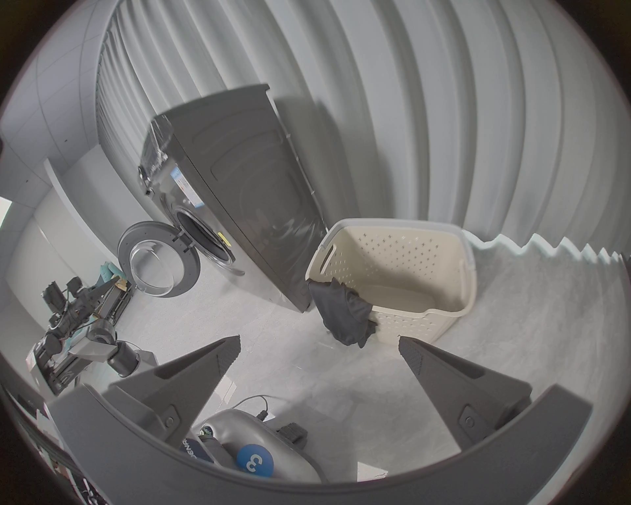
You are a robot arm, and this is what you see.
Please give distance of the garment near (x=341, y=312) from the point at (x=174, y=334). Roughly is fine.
About 135 cm.
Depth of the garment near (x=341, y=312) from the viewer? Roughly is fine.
About 39 cm.
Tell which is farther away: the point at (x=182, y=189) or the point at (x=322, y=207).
The point at (x=322, y=207).
